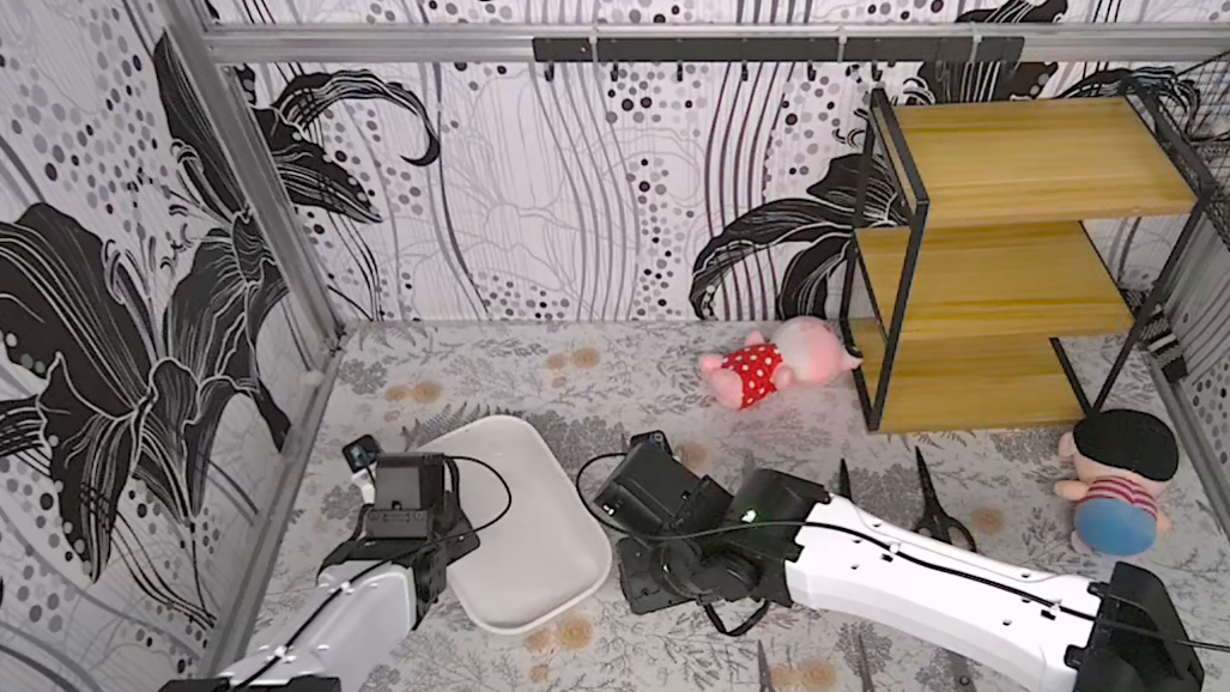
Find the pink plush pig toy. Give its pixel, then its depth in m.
(806, 350), 1.118 m
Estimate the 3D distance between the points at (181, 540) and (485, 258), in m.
0.503
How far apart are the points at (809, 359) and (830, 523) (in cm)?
56.5
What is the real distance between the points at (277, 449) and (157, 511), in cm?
25.4
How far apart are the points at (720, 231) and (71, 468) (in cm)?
76.1
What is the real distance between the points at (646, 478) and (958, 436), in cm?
61.7
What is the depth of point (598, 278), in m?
1.223
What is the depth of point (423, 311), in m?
1.256
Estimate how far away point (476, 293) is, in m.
1.235
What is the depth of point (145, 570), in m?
0.882
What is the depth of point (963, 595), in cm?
51.2
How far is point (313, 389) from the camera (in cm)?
123.2
